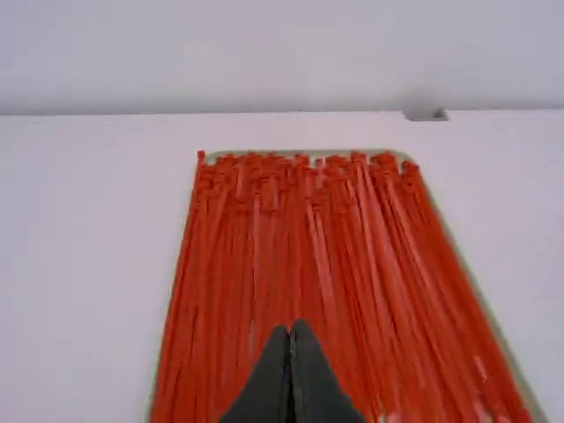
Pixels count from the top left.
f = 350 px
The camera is 254 mm above the table.
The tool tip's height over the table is 163 mm.
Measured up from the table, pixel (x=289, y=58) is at 62 mm.
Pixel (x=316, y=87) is 19 mm above the table.
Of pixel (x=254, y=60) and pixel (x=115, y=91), pixel (x=115, y=91) is lower.
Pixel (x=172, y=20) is 113 mm above the table.
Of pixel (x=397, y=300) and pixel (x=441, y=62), pixel (x=397, y=300) is lower.
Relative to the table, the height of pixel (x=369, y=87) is 17 mm.
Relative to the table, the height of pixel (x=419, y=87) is 15 mm.
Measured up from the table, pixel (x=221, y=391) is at 0 mm.
